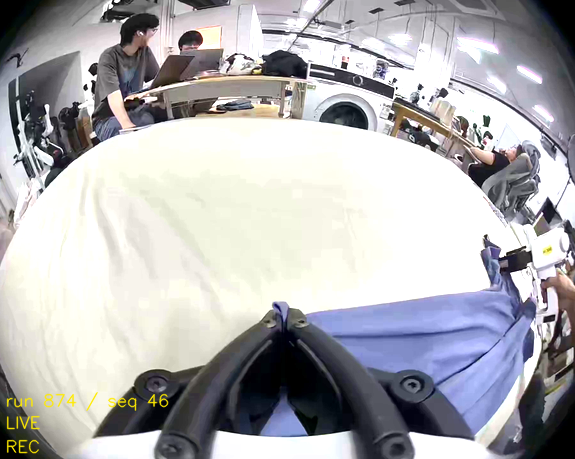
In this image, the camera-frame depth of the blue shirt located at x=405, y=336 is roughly 12.7 centimetres.
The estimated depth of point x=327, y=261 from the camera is 21.0 centimetres.
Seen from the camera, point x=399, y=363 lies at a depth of 11.2 centimetres.
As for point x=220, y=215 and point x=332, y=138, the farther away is point x=332, y=138.
